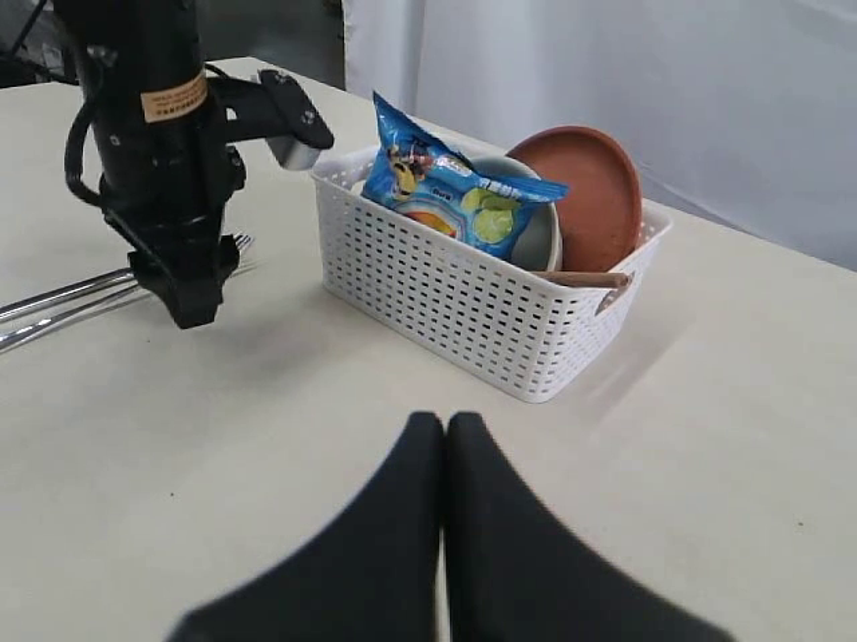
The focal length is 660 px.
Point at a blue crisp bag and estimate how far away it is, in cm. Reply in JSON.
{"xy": [421, 179], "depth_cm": 40.0}
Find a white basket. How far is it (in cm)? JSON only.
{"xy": [518, 331], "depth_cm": 38.2}
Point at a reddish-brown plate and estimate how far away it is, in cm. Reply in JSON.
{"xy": [599, 213], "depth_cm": 43.5}
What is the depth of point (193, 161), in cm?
32.1
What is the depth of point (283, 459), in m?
0.355
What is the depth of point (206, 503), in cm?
32.6
